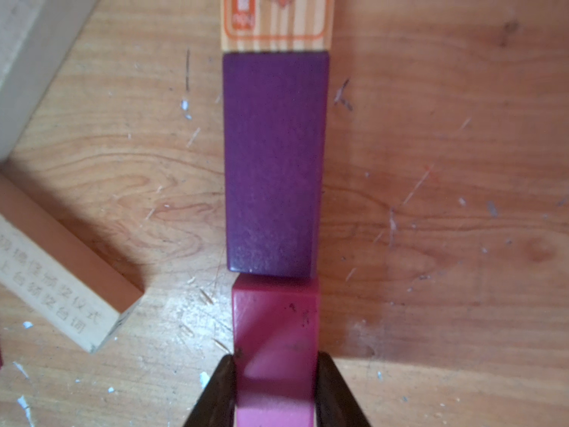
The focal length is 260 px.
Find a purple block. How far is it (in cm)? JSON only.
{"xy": [274, 158], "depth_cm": 7.3}
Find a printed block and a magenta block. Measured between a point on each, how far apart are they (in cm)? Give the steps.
Printed block: pixel (277, 27), depth ≈ 6.6 cm
Magenta block: pixel (274, 315), depth ≈ 8.1 cm
Gap in the image plane ≈ 7.5 cm
Depth gap = 8.1 - 6.6 = 1.5 cm
Distance = √(gap in the image plane² + depth gap²) = √(7.5² + 1.5²) = 7.6 cm
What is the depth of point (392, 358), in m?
0.100
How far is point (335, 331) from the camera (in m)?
0.100
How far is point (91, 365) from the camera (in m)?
0.121
